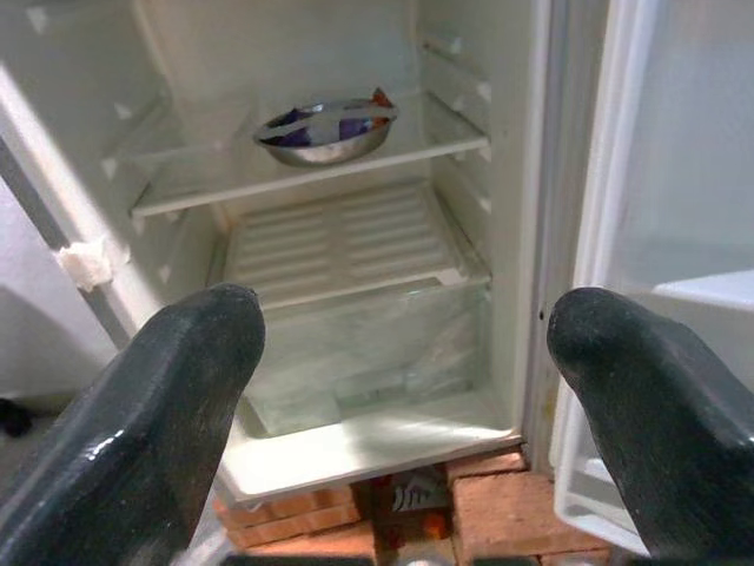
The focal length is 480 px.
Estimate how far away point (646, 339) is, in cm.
7.4
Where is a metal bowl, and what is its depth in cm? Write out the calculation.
Pixel: (325, 127)
Endpoints: (264, 147), (396, 117)
Size in the image = √((396 − 264)² + (147 − 117)²) = 135 px
Real size ≈ 14.2 cm
Distance = focal length × real size ÷ size in the image = 480 × 14.2 ÷ 135 = 50.5 cm
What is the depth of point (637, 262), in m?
0.348
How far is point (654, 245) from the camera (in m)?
0.358
